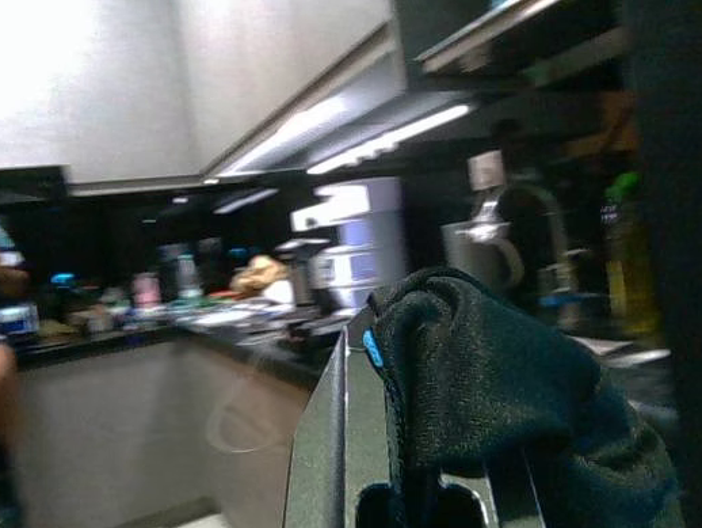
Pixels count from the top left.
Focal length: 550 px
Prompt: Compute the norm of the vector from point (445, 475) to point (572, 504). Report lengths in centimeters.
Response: 1.7

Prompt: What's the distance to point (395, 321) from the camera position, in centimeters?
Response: 8.1

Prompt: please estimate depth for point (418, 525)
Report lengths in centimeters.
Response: 7.2

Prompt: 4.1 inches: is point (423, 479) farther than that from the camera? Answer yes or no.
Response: no

